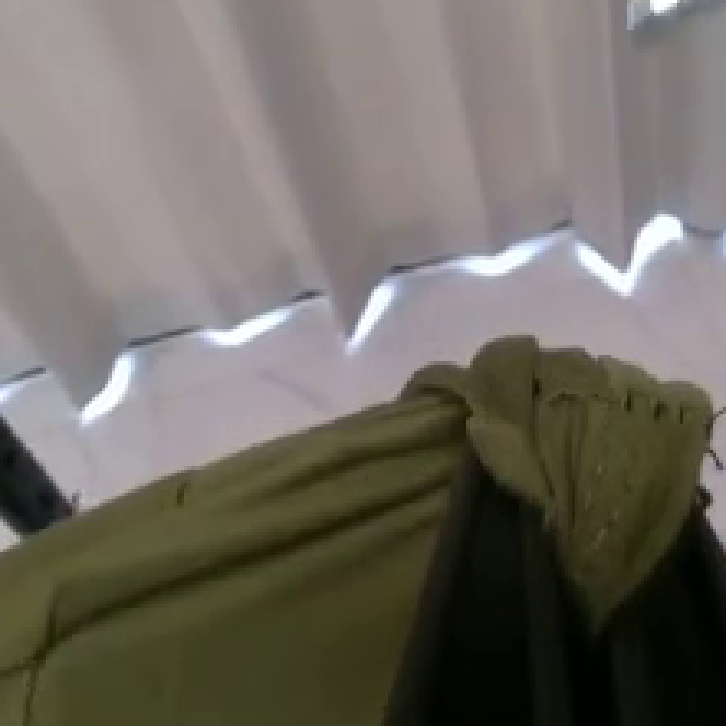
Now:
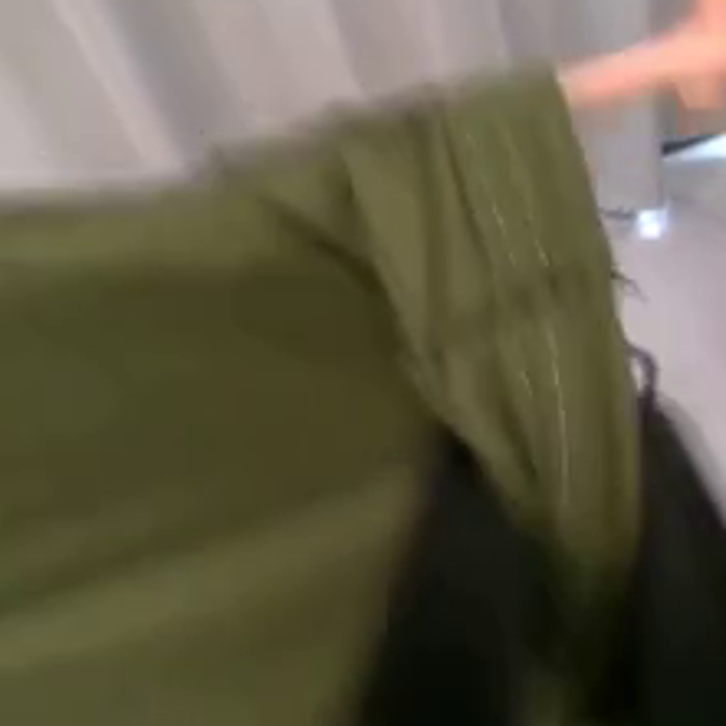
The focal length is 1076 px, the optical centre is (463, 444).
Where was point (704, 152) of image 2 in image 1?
out of view
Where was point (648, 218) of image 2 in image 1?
out of view
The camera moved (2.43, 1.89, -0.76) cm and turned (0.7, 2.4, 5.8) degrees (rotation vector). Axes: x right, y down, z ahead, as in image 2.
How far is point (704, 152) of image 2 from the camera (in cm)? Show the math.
In image 1: out of view, so can't triangulate
Depth by eye ≈ 167.7 cm
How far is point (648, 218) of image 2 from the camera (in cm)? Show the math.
In image 1: out of view, so can't triangulate
Depth by eye ≈ 162.5 cm
